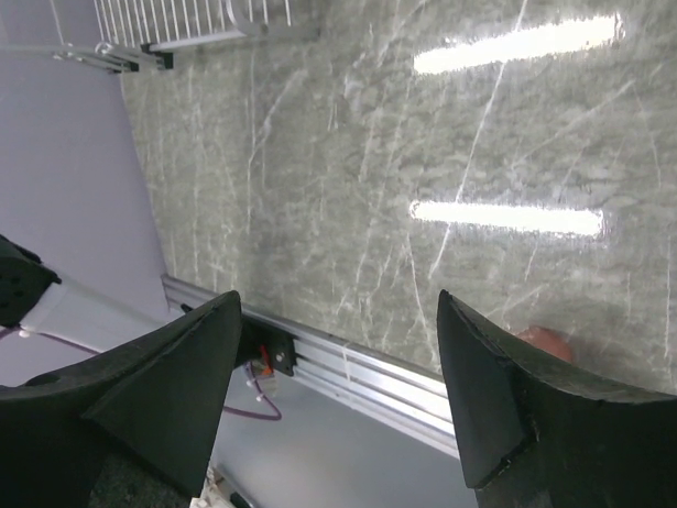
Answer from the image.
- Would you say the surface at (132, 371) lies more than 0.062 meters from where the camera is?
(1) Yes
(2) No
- 1
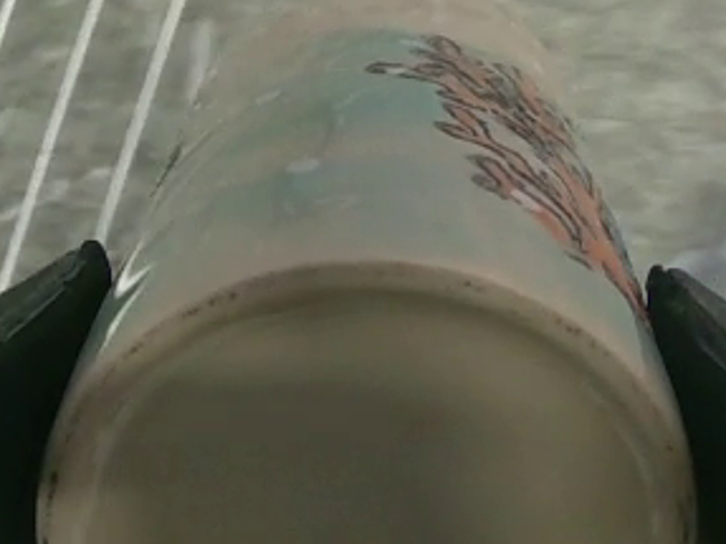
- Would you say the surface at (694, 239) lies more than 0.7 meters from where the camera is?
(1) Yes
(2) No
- 2
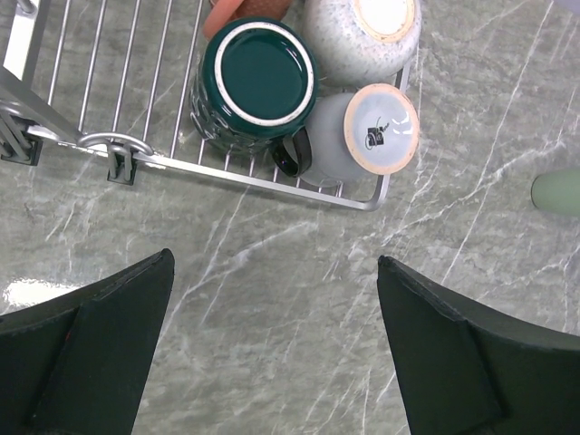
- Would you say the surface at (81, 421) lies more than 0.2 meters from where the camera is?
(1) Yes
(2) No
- 2
